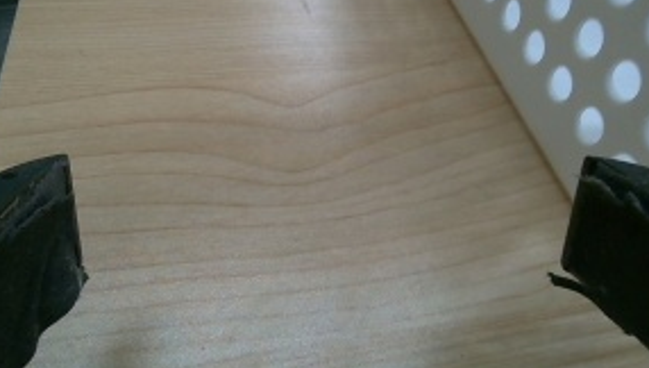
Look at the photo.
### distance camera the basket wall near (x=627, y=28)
116mm

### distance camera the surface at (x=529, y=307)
126mm

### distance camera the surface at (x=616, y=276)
85mm

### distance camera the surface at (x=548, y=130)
148mm

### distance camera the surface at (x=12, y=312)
64mm

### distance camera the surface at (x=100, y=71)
153mm

